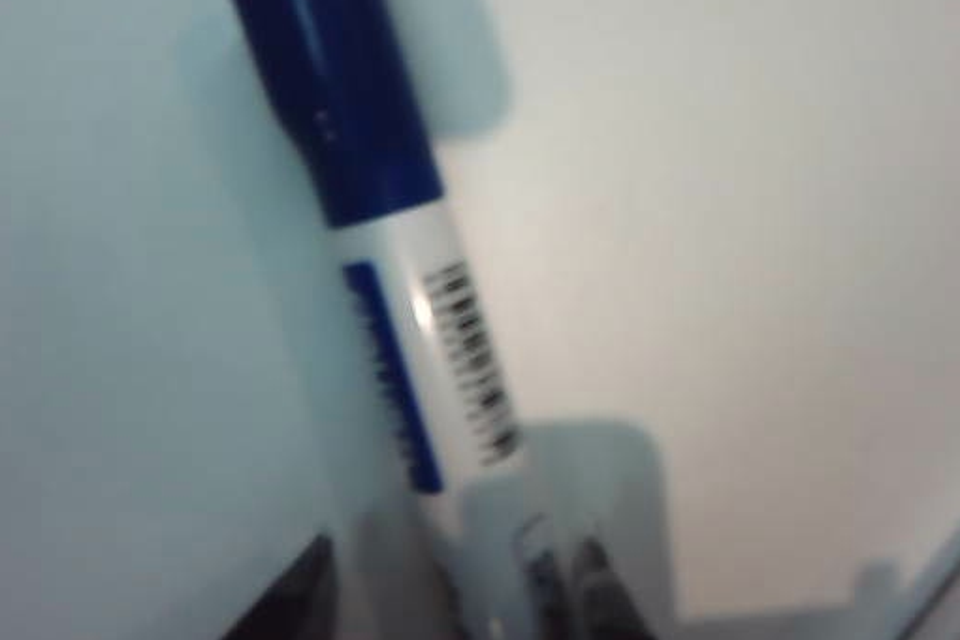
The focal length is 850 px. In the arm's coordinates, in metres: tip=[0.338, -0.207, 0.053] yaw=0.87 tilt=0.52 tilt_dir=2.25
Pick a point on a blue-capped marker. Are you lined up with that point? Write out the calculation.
Blue-capped marker: pixel (307, 0)
Spot straight below the gripper: (455, 547)
Error right in the image ≈ -0.018 m
Error up in the image ≈ 0.062 m
Image right, in the arm's axes = (cos(yaw), sin(yaw)) = (cos(0.87), sin(0.87)) = (0.645, 0.764)
Image up, in the arm's axes = (-sin(yaw), cos(yaw)) = (-0.764, 0.645)
Move = error right × image right + error up × image up = -0.018 × (0.645, 0.764) + 0.062 × (-0.764, 0.645) = (-0.059, 0.026) m
New position = tip + move = (0.338, -0.207) + (-0.059, 0.026) = (0.279, -0.181) m
Distance to move = √((-0.059)² + 0.026²) = 0.064 m
Lined up (within 0.02 m)? 0.064 ≥ 0.02, so no
